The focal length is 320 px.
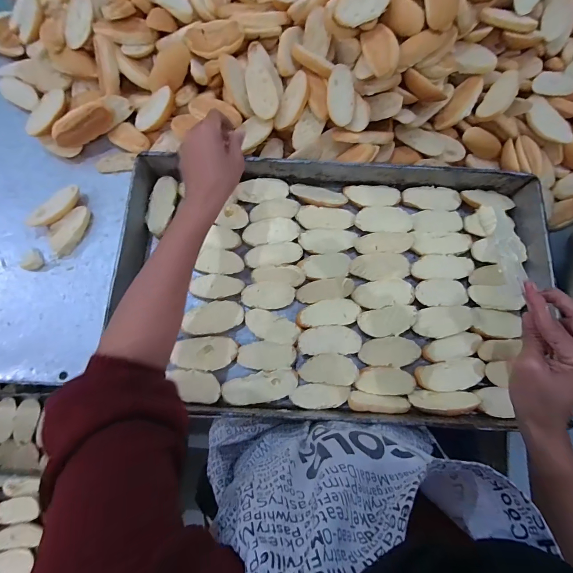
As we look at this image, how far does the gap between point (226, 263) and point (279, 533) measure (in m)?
0.356

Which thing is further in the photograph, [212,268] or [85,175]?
[85,175]

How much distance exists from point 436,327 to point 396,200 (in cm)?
21.0

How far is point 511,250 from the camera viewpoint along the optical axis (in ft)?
1.012

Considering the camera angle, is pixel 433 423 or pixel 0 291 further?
pixel 0 291

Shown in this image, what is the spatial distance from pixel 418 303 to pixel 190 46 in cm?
53.3

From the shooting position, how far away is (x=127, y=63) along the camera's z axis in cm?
51.1

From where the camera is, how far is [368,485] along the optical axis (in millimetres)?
257

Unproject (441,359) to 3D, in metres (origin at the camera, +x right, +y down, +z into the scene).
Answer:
(0.229, 0.107, 0.470)

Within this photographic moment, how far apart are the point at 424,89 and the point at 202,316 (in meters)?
0.477

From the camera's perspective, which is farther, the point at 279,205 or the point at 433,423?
the point at 279,205

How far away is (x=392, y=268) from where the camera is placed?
19.47 inches

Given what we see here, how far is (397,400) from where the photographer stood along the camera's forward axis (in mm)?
453

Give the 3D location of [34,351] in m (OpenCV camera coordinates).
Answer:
(-0.365, 0.094, 0.482)

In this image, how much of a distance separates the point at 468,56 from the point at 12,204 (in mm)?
787

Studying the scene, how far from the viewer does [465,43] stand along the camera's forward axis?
506 mm

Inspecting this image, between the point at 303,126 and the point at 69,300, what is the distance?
0.448 metres

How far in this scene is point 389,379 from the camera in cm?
45.5

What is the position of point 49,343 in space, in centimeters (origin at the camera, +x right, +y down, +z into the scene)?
(-34.6, 8.3, 48.4)

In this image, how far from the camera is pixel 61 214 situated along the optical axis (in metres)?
0.519

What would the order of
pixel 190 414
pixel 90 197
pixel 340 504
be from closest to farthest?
pixel 340 504
pixel 190 414
pixel 90 197

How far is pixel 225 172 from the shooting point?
38.3 centimetres

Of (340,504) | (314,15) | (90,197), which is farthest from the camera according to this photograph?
(90,197)
